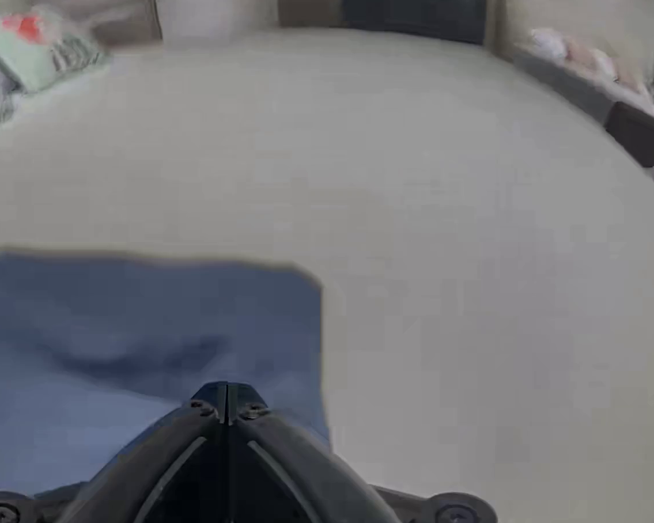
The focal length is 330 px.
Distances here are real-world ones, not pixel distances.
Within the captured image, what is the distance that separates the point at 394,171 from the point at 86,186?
0.998 ft

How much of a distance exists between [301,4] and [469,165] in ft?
5.789

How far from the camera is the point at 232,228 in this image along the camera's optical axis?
0.228 metres

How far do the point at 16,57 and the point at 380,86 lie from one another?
1.032 meters

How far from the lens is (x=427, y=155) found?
328mm

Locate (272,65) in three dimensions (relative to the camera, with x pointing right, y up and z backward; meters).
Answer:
(-0.091, 0.399, -0.586)

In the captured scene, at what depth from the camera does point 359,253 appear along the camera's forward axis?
22.2cm

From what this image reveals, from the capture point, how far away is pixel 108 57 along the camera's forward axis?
2.752 ft

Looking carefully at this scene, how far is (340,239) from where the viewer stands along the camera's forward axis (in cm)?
23.0

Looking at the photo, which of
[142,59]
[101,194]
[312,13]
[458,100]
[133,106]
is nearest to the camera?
[101,194]

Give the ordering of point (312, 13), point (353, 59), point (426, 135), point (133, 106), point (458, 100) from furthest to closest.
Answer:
1. point (312, 13)
2. point (353, 59)
3. point (458, 100)
4. point (133, 106)
5. point (426, 135)

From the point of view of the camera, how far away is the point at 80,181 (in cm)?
26.3

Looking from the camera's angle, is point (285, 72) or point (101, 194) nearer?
point (101, 194)

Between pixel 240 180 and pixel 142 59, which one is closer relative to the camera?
pixel 240 180

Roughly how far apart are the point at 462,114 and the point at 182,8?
2.679 m

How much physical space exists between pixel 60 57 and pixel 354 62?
0.899 meters

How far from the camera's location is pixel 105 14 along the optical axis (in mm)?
1331

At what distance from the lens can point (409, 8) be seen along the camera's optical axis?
2122mm

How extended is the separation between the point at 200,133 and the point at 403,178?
232mm

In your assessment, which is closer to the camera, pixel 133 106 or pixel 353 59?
pixel 133 106

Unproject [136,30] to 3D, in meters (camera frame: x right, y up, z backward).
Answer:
(-1.278, 1.720, -1.696)

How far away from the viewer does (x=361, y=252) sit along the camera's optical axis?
223 mm

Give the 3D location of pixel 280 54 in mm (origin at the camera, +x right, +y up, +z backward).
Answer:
(-84, 492, -675)
